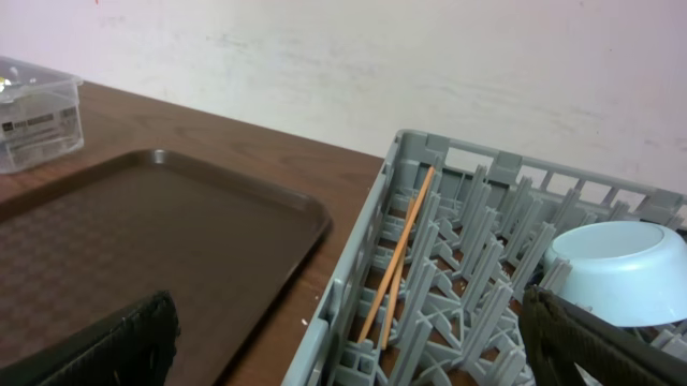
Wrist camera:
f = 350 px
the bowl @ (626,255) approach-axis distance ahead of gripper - 15.5cm
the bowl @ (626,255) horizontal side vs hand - right
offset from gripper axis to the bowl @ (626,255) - right: 22.3cm, then down: 8.7cm
